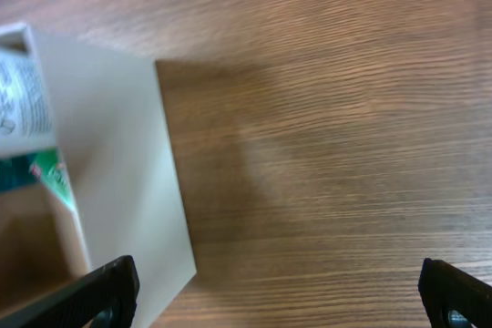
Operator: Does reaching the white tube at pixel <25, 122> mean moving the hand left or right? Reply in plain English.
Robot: In the photo, the white tube at pixel <25, 122> is found to the left of the gripper.
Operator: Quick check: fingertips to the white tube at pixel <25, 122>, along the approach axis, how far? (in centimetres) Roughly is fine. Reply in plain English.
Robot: The forward offset of the white tube at pixel <25, 122> from the gripper's fingertips along the gripper's pointing direction is 7 cm.
